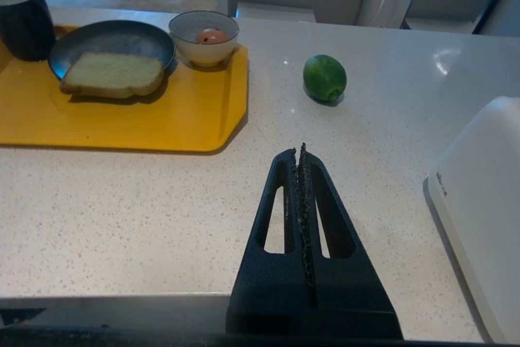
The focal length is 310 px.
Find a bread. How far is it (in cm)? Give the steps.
Position in the image: (120, 76)
Edge pixels: (66, 72), (162, 78)
Apparent size = sqrt((162 - 66)^2 + (78 - 72)^2) = 96 px
Physical size: about 13.8 cm
Distance from the camera = focal length * physical size / apparent size = 310 * 13.8 / 96 = 44.6 cm
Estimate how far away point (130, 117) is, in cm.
46.2
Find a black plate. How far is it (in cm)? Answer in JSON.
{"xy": [118, 37], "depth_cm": 56.4}
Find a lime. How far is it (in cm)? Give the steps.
Position in the image: (324, 70)
Edge pixels: (324, 54), (324, 101)
Apparent size = 101 - 54 = 47 px
Physical size: about 7.3 cm
Distance from the camera = focal length * physical size / apparent size = 310 * 7.3 / 47 = 48.1 cm
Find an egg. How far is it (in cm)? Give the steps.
Position in the image: (211, 35)
Edge pixels: (197, 36), (227, 36)
Apparent size = 227 - 197 = 30 px
Physical size: about 5.1 cm
Distance from the camera = focal length * physical size / apparent size = 310 * 5.1 / 30 = 52.7 cm
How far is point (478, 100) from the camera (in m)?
0.57
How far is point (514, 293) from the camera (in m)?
0.28
